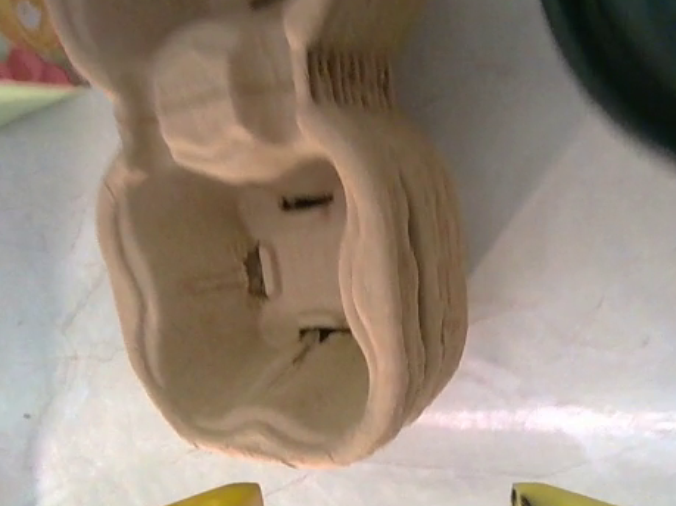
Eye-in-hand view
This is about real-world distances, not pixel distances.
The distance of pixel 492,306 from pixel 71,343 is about 10.3 in.
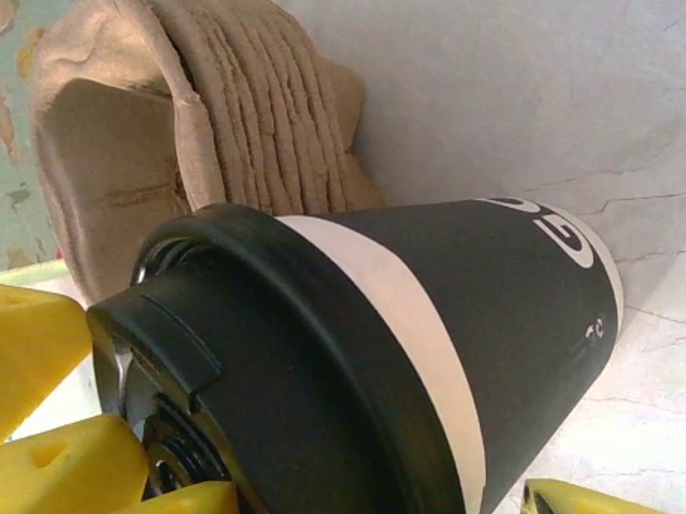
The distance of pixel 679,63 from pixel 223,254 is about 4.8 in.
